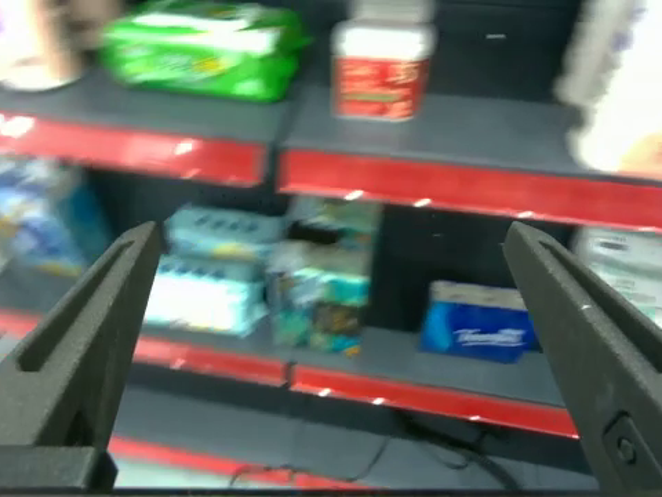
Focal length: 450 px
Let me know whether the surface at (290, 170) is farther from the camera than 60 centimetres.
No
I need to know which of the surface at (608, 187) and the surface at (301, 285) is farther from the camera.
The surface at (301, 285)
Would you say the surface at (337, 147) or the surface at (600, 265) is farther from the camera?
The surface at (600, 265)
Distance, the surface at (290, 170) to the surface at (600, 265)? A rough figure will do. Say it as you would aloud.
Fifty-two centimetres
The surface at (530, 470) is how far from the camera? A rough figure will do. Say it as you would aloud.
Ninety-two centimetres
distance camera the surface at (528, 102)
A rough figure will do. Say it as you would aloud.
Fifty centimetres
